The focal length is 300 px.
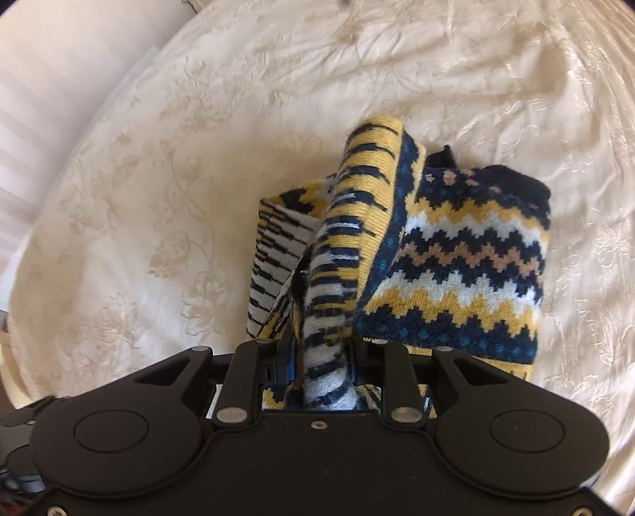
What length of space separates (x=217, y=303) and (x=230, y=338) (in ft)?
0.11

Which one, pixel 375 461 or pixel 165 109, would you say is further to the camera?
pixel 165 109

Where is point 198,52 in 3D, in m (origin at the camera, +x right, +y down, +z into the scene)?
(-0.232, -0.395, 0.421)

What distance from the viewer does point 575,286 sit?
0.17 metres

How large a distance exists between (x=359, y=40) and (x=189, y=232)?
313mm

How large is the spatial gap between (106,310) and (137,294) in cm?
6.4

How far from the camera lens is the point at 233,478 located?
40mm

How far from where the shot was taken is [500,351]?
15.5 cm

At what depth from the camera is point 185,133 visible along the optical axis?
1.081ft

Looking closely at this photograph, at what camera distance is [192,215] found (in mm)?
278

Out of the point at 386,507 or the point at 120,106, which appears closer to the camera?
the point at 386,507

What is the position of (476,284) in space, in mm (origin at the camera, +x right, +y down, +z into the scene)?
(100, 14, 174)

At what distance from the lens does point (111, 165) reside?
0.38 metres

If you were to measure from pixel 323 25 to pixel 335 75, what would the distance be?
14.2 centimetres

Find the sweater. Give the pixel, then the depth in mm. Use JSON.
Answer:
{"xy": [357, 222], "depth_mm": 137}

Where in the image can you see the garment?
(468,270)

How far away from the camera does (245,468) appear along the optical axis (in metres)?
0.04

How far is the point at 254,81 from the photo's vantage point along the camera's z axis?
0.32 meters

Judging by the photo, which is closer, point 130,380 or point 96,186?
point 130,380
